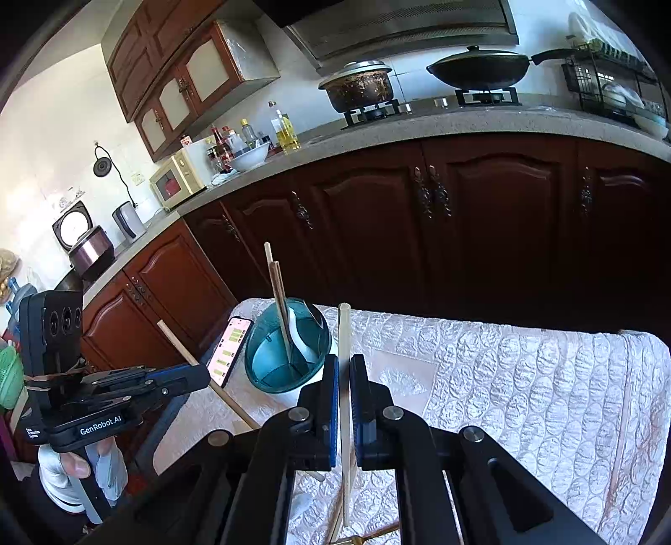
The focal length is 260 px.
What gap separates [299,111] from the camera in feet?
3.468

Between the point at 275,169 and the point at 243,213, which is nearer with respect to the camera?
the point at 275,169

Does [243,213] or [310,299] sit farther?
[310,299]

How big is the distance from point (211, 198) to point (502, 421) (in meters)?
1.157

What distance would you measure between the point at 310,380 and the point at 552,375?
0.971 feet

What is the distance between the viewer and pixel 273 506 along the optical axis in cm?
4.4

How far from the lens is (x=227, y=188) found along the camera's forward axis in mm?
860

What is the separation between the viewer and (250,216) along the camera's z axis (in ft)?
3.077

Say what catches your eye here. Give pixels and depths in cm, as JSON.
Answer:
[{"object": "cup", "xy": [285, 348], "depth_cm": 35.6}, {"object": "pale chopstick", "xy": [345, 336], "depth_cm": 12.9}]

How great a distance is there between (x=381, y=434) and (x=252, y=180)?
89.0cm

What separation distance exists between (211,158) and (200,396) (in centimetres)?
123.3

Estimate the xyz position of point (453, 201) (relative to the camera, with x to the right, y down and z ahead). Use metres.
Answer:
(0.296, -0.247, 0.582)

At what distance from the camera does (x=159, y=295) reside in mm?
1075

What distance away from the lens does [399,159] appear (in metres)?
0.567

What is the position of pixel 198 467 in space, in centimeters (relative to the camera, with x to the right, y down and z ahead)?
(-4.0, 4.9, 5.5)

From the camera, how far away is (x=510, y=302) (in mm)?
707

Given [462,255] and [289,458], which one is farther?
[462,255]

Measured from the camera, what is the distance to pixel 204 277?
1290 millimetres
